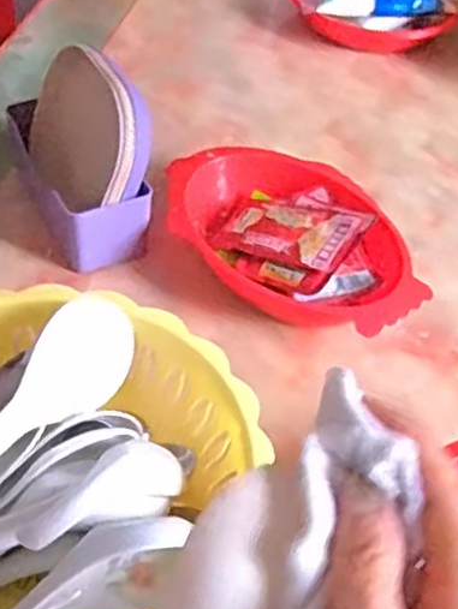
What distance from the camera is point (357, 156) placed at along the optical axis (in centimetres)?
74.3

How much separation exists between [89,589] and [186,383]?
148 millimetres

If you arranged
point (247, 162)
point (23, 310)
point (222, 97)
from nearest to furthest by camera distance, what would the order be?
point (23, 310) < point (247, 162) < point (222, 97)

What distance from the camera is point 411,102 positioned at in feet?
2.666

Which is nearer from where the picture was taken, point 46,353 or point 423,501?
point 423,501

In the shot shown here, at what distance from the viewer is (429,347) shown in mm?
587

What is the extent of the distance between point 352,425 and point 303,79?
62.9 centimetres

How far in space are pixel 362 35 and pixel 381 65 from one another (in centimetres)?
3.9

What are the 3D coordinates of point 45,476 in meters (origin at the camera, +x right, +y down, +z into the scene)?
(-0.101, 0.094, 0.426)

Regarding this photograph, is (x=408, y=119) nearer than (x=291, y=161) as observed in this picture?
No

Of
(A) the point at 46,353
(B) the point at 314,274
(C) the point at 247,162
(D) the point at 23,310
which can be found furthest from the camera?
(C) the point at 247,162

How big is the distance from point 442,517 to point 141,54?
2.210 feet

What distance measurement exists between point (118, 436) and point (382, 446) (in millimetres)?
233

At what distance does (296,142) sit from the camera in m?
0.753

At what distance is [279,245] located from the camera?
586 mm

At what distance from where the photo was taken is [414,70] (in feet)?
2.801

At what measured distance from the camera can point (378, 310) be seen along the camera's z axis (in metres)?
0.553

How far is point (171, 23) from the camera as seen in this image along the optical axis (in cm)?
86.4

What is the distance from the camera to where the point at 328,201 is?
63.4 centimetres

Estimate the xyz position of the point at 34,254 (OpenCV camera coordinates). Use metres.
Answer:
(-0.154, -0.039, 0.627)

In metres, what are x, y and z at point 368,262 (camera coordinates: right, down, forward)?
(0.103, -0.030, 0.595)

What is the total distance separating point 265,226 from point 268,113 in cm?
21.4

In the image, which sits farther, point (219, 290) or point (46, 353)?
point (219, 290)
